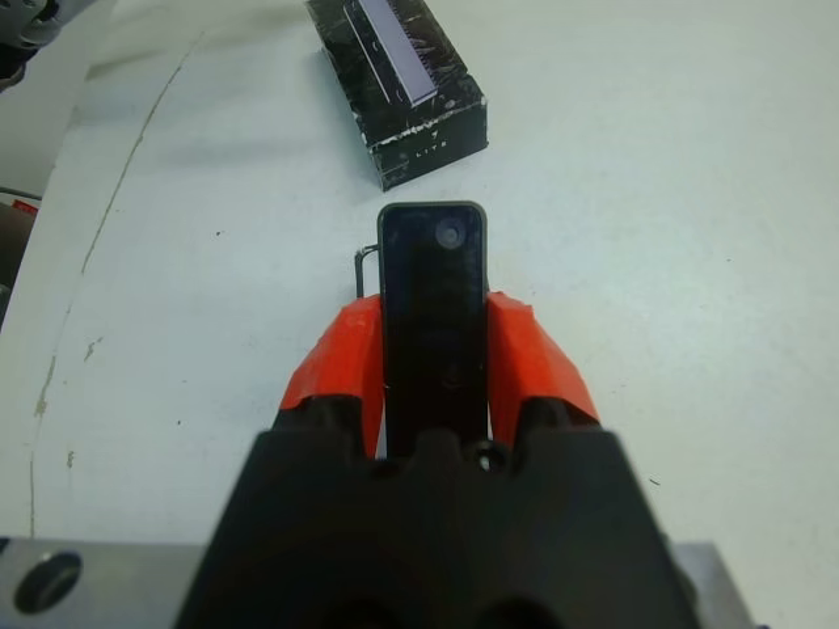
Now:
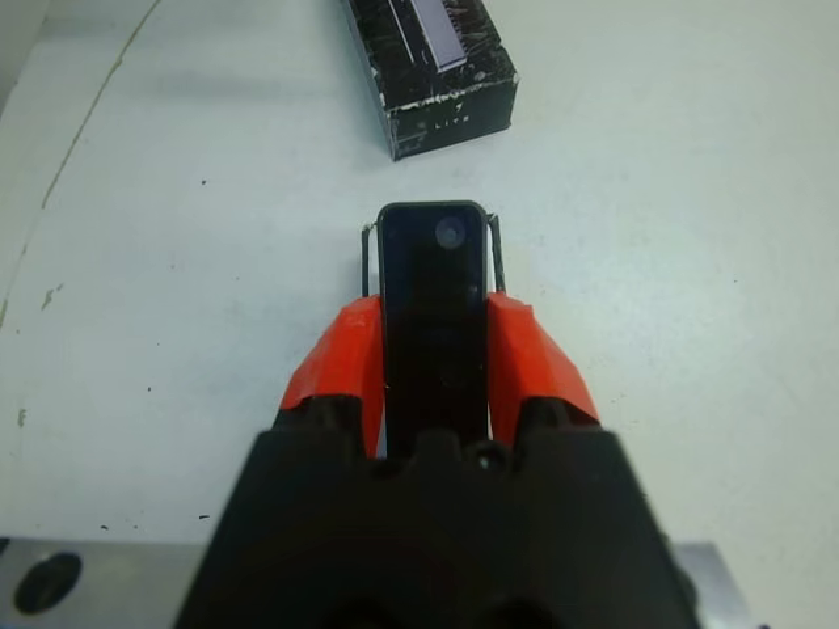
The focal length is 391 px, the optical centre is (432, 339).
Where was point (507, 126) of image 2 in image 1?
[485, 145]
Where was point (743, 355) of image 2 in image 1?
[747, 333]
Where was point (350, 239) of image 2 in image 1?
[346, 267]
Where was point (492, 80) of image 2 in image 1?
[461, 106]
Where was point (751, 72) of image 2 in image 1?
[722, 58]
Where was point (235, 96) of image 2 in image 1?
[240, 155]
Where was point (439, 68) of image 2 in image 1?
[413, 103]
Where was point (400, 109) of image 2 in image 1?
[380, 144]
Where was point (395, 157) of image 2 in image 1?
[384, 188]
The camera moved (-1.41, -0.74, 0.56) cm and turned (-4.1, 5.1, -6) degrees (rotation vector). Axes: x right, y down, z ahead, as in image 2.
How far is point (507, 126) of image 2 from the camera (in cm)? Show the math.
Same point in image 1: (485, 145)
Lens distortion: small
Corrected for the turn = (485, 145) rotated by (4.1, -5.1, 6) degrees = (473, 116)
Disparity in x = 473 - 507 = -34 px
Pixels from centre = 473 - 432 = 41 px
Depth = (focal length × move right - pixels from centre × move ahead) / disparity = (391 × (-1.41) - 41 × 0.56) / (-34) = (-551.31 - 22.96) / (-34) = -574.27 / (-34) = 16.9 cm
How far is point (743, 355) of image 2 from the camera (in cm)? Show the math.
Same point in image 1: (747, 333)
Lens distortion: small
Corrected for the turn = (747, 333) rotated by (4.1, -5.1, 6) degrees = (694, 335)
Disparity in x = 694 - 743 = -49 px
Pixels from centre = 694 - 432 = 262 px
Depth = (focal length × move right - pixels from centre × move ahead) / disparity = (391 × (-1.41) - 262 × 0.56) / (-49) = (-551.31 - 146.72) / (-49) = -698.03 / (-49) = 14.2 cm
